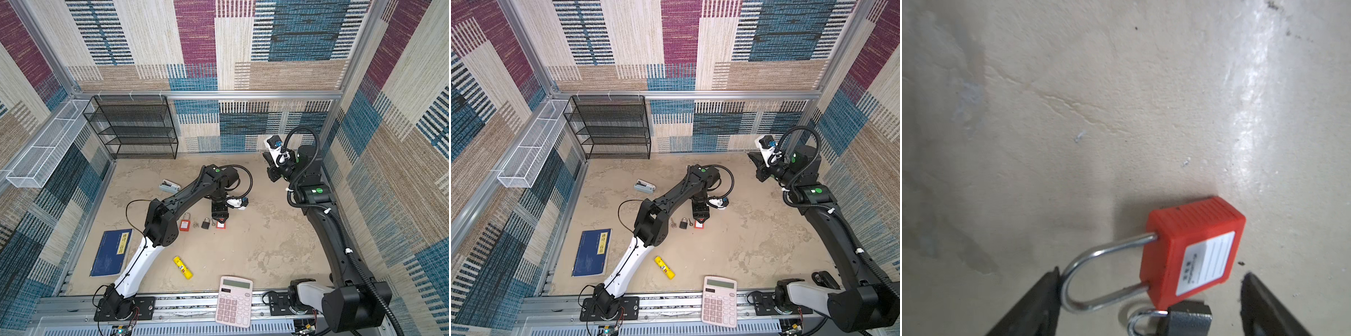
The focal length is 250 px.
Q: to reach the red padlock at x=1193, y=247 the gripper should move how much each direction in its frame
Give it in cm. Round it. Leave out the unit. Count right and down and forward as positive.
A: 2, 0, 2
Q: Does the small grey padlock at x=1184, y=330 lie left or right of the jaws?
A: right
Q: Moving forward 6 cm along where it's aimed, does the hand stay short of the small grey padlock at x=1184, y=330?
A: No
